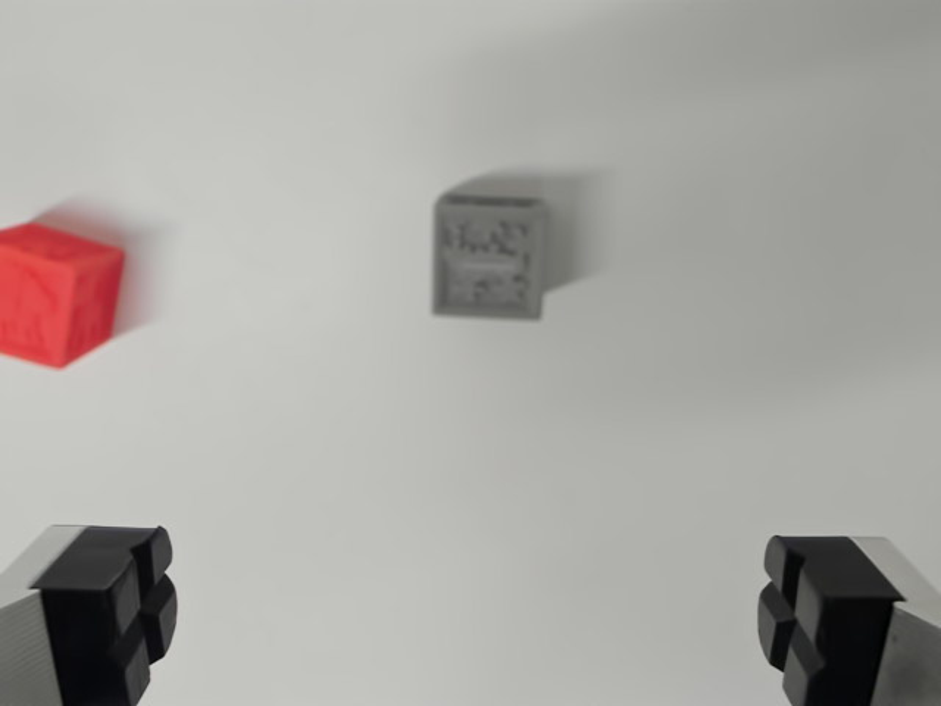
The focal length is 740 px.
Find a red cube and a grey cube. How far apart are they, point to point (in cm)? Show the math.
Red cube: at (61, 278), depth ≈ 36.2 cm
Grey cube: at (488, 236), depth ≈ 35.6 cm
Offset in the image plane ≈ 20.7 cm
Depth offset = 36.2 - 35.6 = 0.6 cm
Distance = sqrt(offset in the image plane^2 + depth offset^2) = sqrt(20.7^2 + 0.6^2) = 20.7 cm
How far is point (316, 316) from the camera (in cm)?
41.8
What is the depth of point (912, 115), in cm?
38.5
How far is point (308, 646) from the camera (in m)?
0.479
